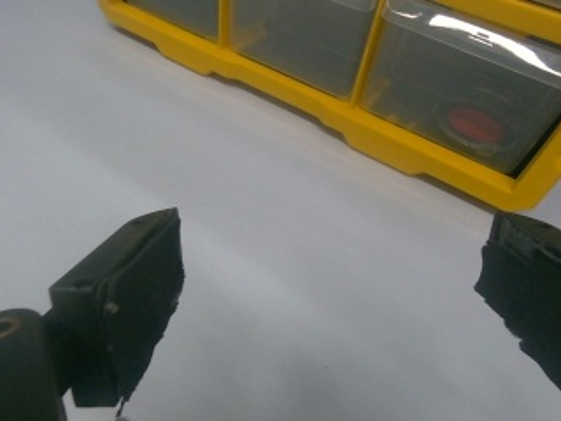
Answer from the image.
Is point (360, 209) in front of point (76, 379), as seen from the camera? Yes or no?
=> No
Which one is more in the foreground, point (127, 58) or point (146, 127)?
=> Of point (127, 58) and point (146, 127), the one in front from the camera's view is point (146, 127).
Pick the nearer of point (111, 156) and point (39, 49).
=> Depth-wise, of point (111, 156) and point (39, 49), the nearer is point (111, 156).
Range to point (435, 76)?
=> Point (435, 76) sits 9.1 in from the camera.
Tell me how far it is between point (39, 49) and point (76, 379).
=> The 3D distance between point (39, 49) and point (76, 379) comes to 13.7 in.
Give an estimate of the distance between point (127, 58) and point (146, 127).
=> Point (146, 127) lies at a distance from point (127, 58) of about 3.9 in.
